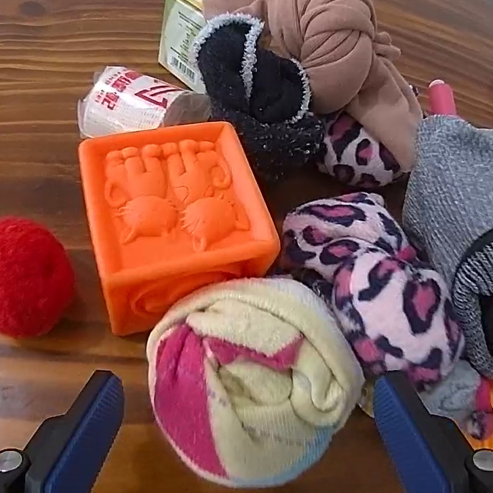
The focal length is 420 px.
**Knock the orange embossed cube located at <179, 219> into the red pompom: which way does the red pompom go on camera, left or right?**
left

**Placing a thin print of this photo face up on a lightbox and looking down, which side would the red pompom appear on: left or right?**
left

